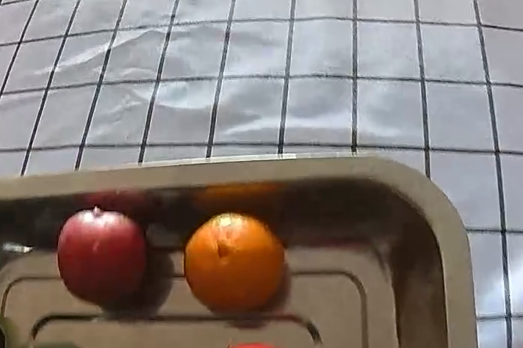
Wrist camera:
**Estimate, in the real 3D scene, the distance from the rectangular stainless steel tray at (x=378, y=299) to the dull red round fruit at (x=101, y=247). Measure in cm. Number only.**
12.0

**Quick check: width of the dull red round fruit at (x=101, y=247), in cm? Number only.**
3.9

**Please report the distance between the lens and the dull red round fruit at (x=101, y=247). Measure in cm. Number only.**
22.1

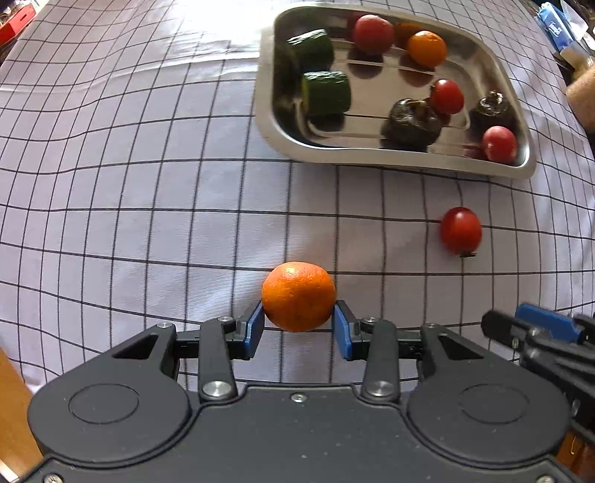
**Estimate, in the real 3D scene, the distance from the red tomato at (x=459, y=225) to the dark grid at (x=121, y=237). Measure in cm. Number only.**
26.3

**Quick check: width of the orange at (x=298, y=291), in cm? Number only.**
3.9

**Please report the distance between the lens and the steel tray at (x=354, y=139). Measure in cm. Number only.**
21.0

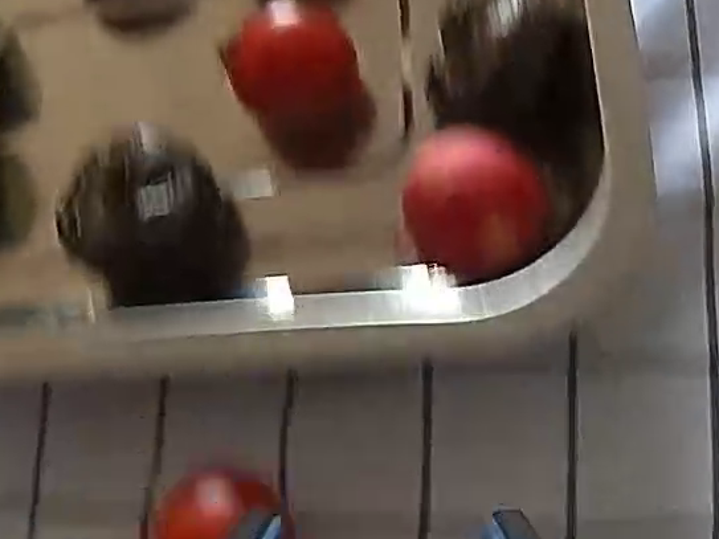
**Estimate, in the real 3D scene, the distance from the dull red round fruit at (x=472, y=191) to the dark wrinkled fruit at (x=148, y=215). Measure in cm. Number only.**
8.2

**Quick check: width of the small round red tomato at (x=287, y=58), in cm? Number only.**
3.5

**Please report the distance between the lens and the small round red tomato at (x=287, y=58). Measure in cm. Number only.**
25.4

